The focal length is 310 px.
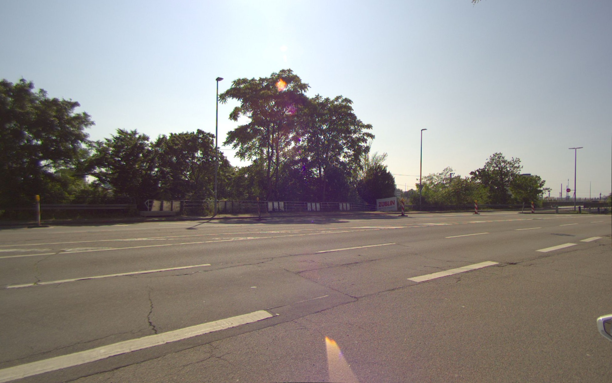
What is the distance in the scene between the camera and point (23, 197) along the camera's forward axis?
18082mm

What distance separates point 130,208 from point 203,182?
26.8 feet

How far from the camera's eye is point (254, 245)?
8.60 m

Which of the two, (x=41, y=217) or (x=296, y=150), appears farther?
(x=296, y=150)

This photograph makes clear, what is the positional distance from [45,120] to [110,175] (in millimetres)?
5214

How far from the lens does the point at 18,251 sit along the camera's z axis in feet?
23.4

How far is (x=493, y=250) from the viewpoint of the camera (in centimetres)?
861

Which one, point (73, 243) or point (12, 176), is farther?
point (12, 176)

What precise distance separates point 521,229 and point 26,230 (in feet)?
66.3

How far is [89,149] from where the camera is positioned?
22677 mm

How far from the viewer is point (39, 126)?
1837 cm

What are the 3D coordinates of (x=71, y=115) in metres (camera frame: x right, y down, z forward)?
(-14.45, -4.59, 19.17)

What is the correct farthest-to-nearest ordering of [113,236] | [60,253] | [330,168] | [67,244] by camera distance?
[330,168] → [113,236] → [67,244] → [60,253]

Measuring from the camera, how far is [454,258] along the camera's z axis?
7525 millimetres

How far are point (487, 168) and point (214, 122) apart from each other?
5591 centimetres

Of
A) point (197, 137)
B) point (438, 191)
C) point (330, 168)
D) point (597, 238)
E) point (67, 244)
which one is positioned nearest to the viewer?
point (67, 244)

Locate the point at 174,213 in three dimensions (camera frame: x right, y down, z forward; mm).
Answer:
(-9530, 1336, 22297)

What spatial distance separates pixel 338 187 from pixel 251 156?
11.2 metres

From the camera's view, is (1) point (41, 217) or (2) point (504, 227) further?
(1) point (41, 217)

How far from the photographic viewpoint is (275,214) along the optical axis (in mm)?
25122

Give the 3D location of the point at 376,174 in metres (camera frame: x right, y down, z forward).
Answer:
(9.15, -2.52, 42.20)

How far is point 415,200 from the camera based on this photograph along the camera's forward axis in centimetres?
4095

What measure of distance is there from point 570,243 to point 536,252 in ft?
9.26
